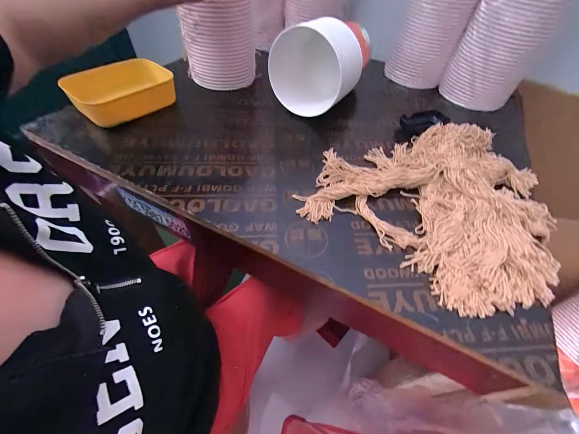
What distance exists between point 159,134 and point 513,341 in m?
0.674

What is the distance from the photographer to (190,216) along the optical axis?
406 mm

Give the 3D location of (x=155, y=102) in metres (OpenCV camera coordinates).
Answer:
(-0.303, -0.259, 0.582)

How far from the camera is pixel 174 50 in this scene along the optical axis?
67.3cm

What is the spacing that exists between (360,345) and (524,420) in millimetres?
622

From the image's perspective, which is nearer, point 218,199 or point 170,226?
point 218,199

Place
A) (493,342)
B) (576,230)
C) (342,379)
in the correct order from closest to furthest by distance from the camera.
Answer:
(493,342), (576,230), (342,379)

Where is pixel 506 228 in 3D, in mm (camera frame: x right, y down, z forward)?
(318, 17, 378)

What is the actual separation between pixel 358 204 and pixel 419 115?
0.344 m

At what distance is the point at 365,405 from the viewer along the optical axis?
612 mm

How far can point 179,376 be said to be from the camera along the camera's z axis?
391 mm

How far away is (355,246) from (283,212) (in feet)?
0.406

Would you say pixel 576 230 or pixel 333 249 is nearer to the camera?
pixel 333 249

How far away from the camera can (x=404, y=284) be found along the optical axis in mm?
341

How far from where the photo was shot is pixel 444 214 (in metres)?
0.382

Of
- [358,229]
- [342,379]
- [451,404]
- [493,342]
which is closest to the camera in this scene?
[493,342]

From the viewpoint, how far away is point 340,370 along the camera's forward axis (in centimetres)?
100.8

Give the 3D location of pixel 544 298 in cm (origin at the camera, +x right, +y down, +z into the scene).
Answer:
(32.7, 10.5, 33.0)

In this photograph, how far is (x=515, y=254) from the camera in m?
0.343

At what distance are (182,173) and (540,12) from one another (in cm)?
79.6

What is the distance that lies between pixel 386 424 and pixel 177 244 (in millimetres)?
629

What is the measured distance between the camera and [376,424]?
58.8 centimetres

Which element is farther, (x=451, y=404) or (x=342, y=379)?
(x=342, y=379)
